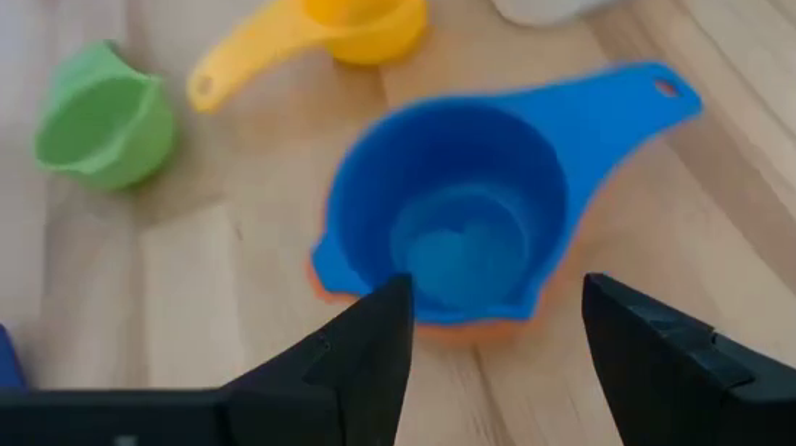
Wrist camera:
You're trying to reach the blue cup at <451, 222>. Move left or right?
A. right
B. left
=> B
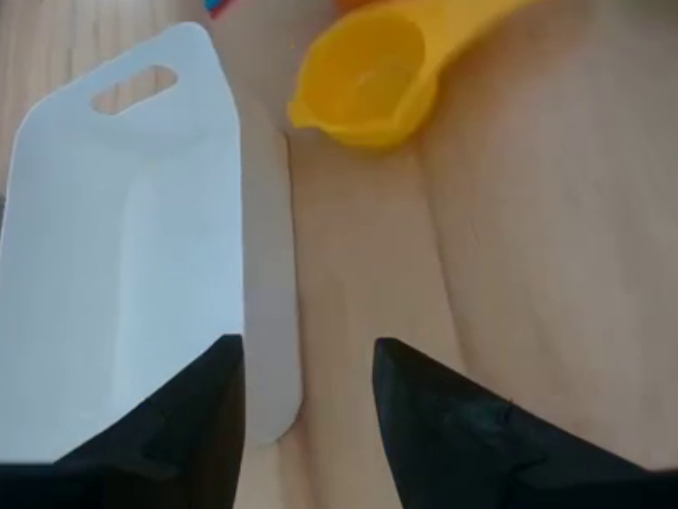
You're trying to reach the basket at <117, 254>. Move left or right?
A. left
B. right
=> A
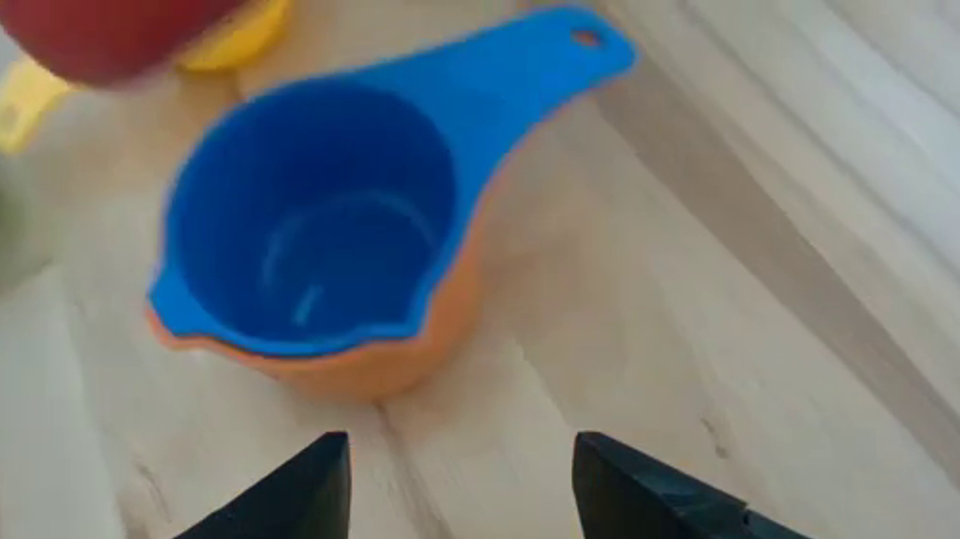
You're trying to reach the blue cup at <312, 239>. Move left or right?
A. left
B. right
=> A
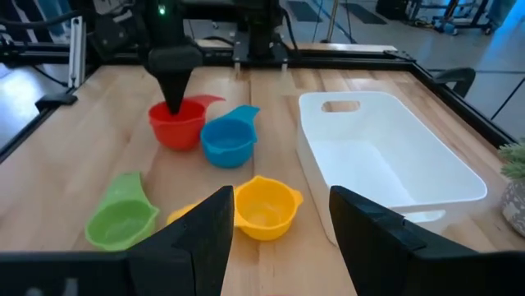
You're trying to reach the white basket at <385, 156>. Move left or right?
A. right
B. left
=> A
